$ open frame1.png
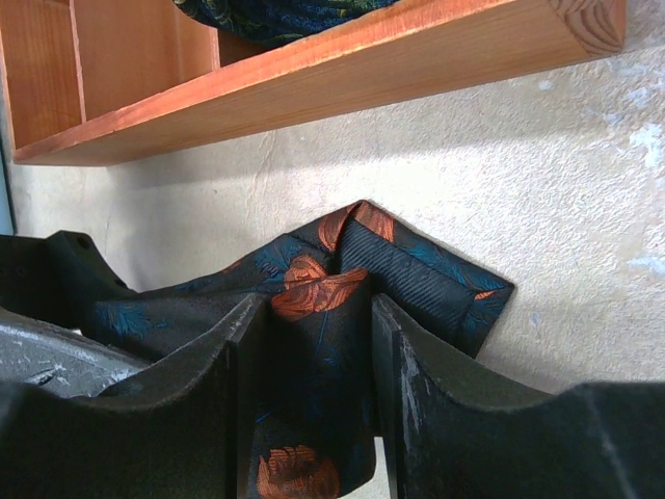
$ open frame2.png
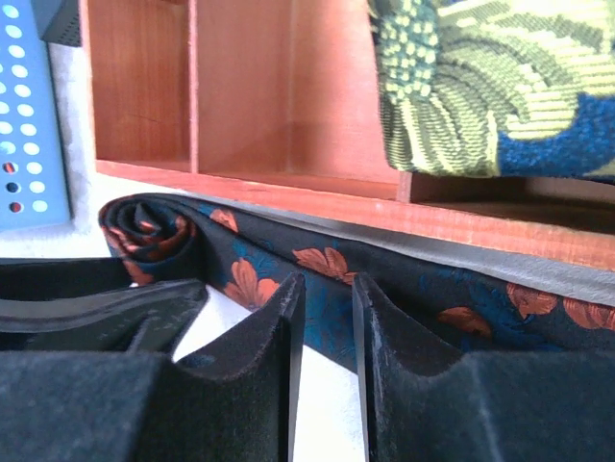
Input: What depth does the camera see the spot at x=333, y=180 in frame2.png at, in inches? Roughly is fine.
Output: about 6 inches
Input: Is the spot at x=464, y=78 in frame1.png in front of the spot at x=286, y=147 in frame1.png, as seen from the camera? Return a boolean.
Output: true
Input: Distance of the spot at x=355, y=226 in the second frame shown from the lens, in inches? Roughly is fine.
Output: about 6 inches
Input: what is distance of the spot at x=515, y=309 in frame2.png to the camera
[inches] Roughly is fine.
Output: about 5 inches
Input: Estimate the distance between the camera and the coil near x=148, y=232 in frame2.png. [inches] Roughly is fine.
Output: about 9 inches
